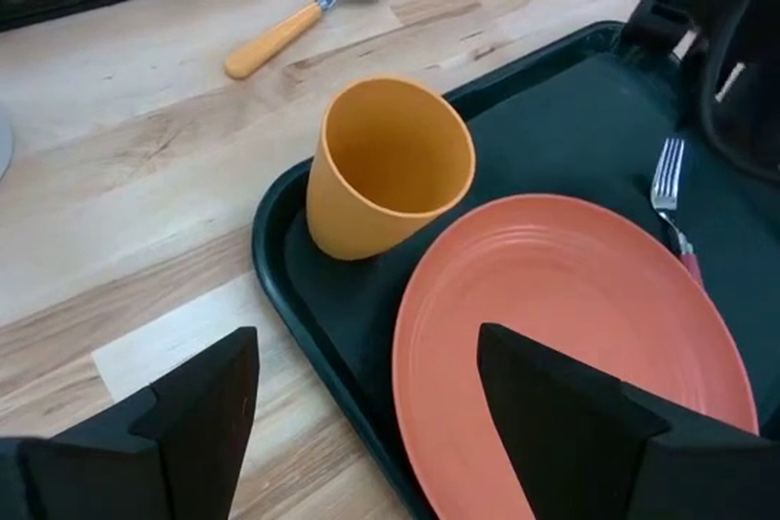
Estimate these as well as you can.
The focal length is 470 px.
How should I move — left/right, up/down — so the gripper aims at the orange-yellow handle at pixel (249, 58)? Round it. Say it as you would aloud. Answer: Seven centimetres to the left / eight centimetres up
Robot, how far forward along the gripper's pointing direction is the plate at pixel (543, 266) from your fingertips? Round it. Say it as you would aloud. Answer: Twenty-two centimetres
Is the tray at pixel (569, 114) right of the gripper or left of it? Answer: Right
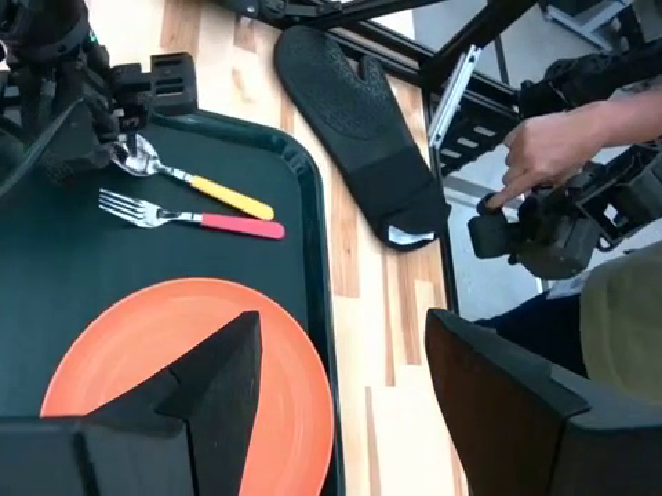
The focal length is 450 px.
Robot, how far forward along the gripper's pointing direction is the tray at pixel (26, 270) from your fingertips? Round it. Say it as you would aloud. Answer: Twenty-six centimetres
Is the orange-yellow handle at pixel (222, 193) right of the gripper or left of it? Answer: Left
